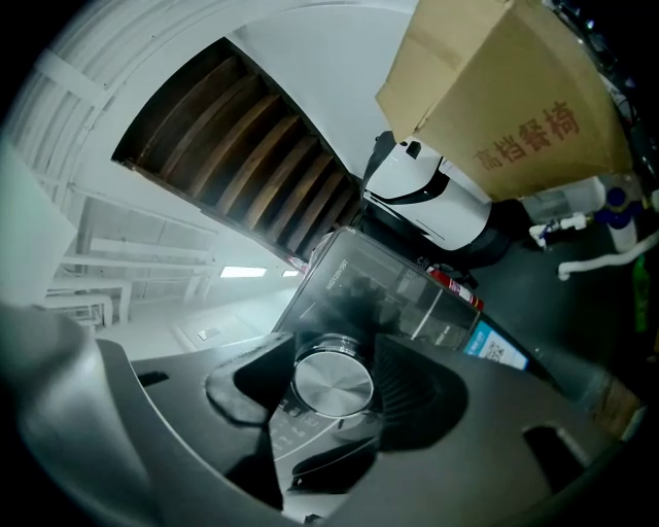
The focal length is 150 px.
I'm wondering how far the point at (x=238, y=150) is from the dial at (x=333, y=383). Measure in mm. 1565 millimetres.
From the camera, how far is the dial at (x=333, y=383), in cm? 8.8 centimetres.
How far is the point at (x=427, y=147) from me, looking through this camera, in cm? 73.6 centimetres.
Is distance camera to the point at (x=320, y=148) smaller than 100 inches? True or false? True.
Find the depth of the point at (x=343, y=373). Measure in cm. 8.8 centimetres.
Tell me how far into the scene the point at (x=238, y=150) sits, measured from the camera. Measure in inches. 39.9 inches.
